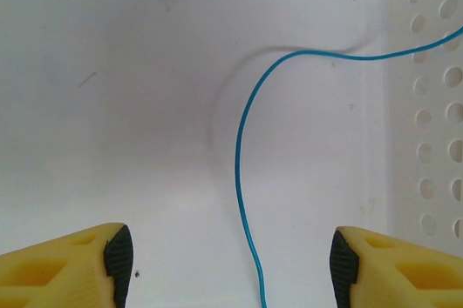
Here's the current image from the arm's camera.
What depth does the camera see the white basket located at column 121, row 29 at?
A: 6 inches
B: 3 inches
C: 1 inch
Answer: A
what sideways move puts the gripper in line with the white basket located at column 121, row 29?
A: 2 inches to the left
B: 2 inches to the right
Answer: A
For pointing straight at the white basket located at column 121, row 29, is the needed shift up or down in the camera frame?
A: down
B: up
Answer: B
